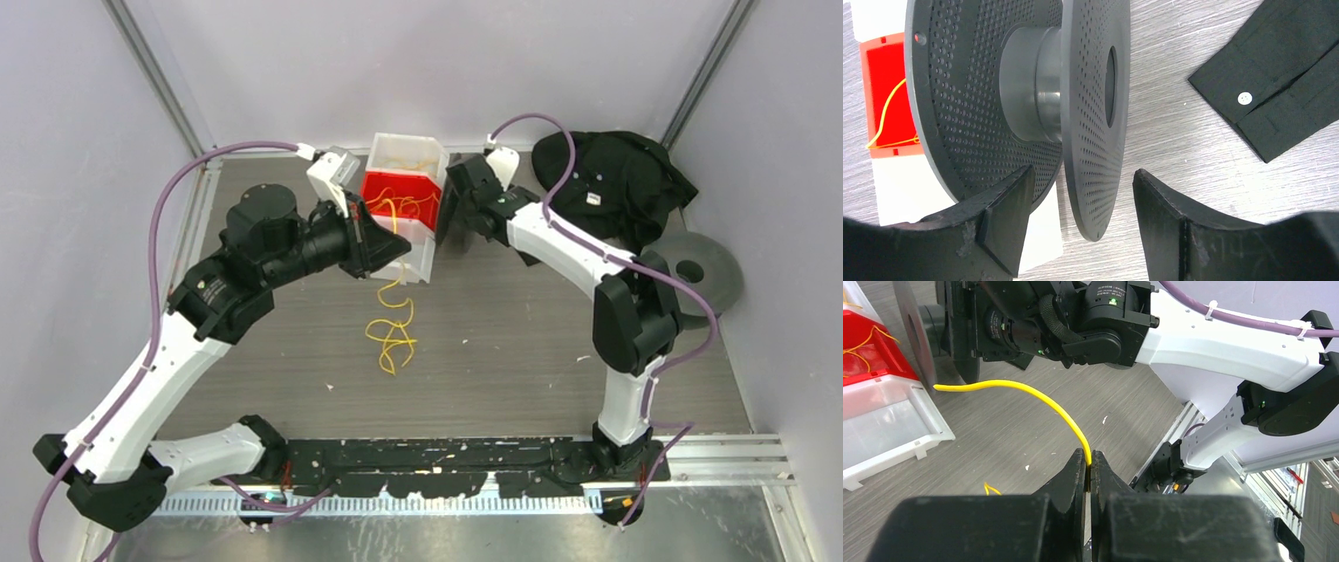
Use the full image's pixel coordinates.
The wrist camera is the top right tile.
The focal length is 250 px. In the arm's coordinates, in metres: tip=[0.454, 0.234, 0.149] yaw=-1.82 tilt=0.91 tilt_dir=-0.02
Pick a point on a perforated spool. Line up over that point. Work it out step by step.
Perforated spool: pixel (1030, 100)
Going straight down, the gripper lands at: (1117, 160)
Error right in the image: about -0.027 m
Error up in the image: about 0.043 m
Image right, in the arm's axes = (cos(yaw), sin(yaw)) = (cos(-1.82), sin(-1.82)) = (-0.247, -0.969)
Image up, in the arm's axes = (-sin(yaw), cos(yaw)) = (0.969, -0.247)
Move = error right * image right + error up * image up = -0.027 * (-0.247, -0.969) + 0.043 * (0.969, -0.247) = (0.048, 0.016) m
Target = tip + move = (0.454, 0.234) + (0.048, 0.016) = (0.502, 0.250) m
Length of the move = sqrt(0.048^2 + 0.016^2) = 0.051 m
Lined up before the move (within 0.02 m)? 0.051 >= 0.02, so no
